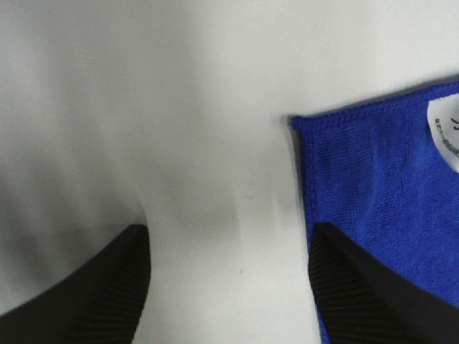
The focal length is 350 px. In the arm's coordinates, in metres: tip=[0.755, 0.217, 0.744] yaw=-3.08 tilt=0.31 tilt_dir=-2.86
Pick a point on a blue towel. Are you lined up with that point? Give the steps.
Blue towel: at (380, 182)
Going straight down, the gripper lands at: (213, 225)
Offset right in the image ~ 0.077 m
Offset up in the image ~ 0.010 m
Image right, in the arm's axes = (cos(yaw), sin(yaw)) = (cos(-3.08), sin(-3.08)) = (-0.998, -0.062)
Image up, in the arm's axes = (-sin(yaw), cos(yaw)) = (0.062, -0.998)
Move = offset right * image right + offset up * image up = 0.077 * (-0.998, -0.062) + 0.010 * (0.062, -0.998) = (-0.076, -0.015) m
New position = tip + move = (0.755, 0.217) + (-0.076, -0.015) = (0.679, 0.202) m
Length of the move = sqrt((-0.076)**2 + (-0.015)**2) = 0.077 m
Lined up (within 0.02 m)? 0.077 >= 0.02, so no
